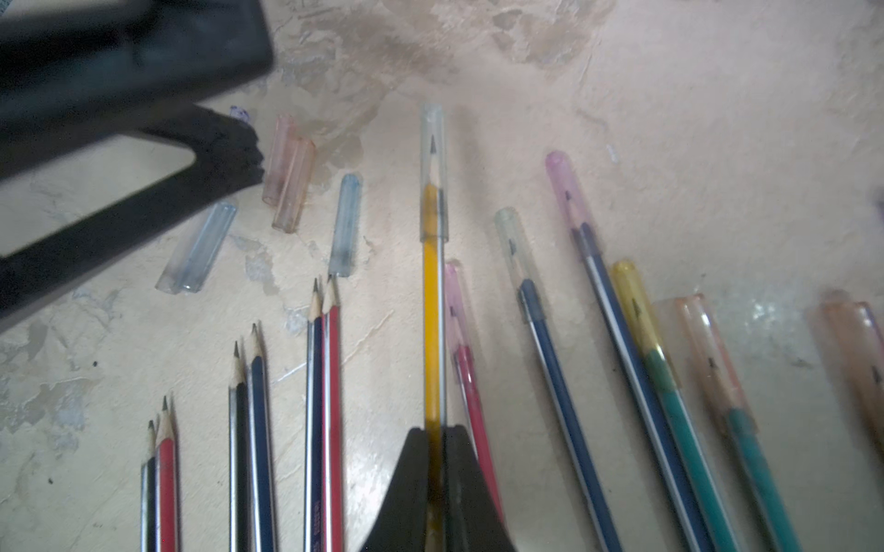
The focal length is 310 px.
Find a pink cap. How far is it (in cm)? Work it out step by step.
Location: (566, 186)
Edge pixels: (553, 151), (580, 226)
Size in the image = √((580 − 553)² + (226 − 151)²) = 80 px
True size ≈ 3.6 cm
Distance from the camera = focal length × true size ÷ size in the image = 310 × 3.6 ÷ 80 = 13.9 cm
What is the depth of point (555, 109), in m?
0.151
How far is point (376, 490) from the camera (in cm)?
13.1
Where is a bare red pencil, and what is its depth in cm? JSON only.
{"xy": [333, 518], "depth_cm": 12.6}
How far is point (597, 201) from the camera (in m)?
0.139
